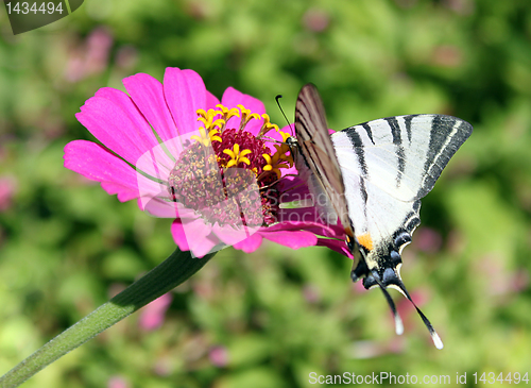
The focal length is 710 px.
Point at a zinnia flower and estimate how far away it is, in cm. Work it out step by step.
Pixel: (197, 164)
Opposite edges: (82, 106), (345, 247)
Size in the image = √((345 - 82)² + (247 - 106)²) = 298 px
Actual size ≈ 6.4 cm
Depth = focal length · actual size / size in the image = 710 · 6.4 / 298 = 15.2 cm
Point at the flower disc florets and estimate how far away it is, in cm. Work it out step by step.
Pixel: (229, 170)
Opposite edges: (217, 105), (240, 222)
Size in the image = √((240 - 217)² + (222 - 105)²) = 119 px
Actual size ≈ 2.6 cm
Depth = focal length · actual size / size in the image = 710 · 2.6 / 119 = 15.5 cm
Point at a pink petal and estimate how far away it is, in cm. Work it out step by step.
Pixel: (117, 123)
Opposite edges: (88, 99), (146, 150)
Size in the image = √((146 - 88)² + (150 - 99)²) = 77 px
Actual size ≈ 1.6 cm
Depth = focal length · actual size / size in the image = 710 · 1.6 / 77 = 14.8 cm
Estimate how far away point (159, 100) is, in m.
0.158
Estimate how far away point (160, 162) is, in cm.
15.6
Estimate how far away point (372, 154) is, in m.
0.159
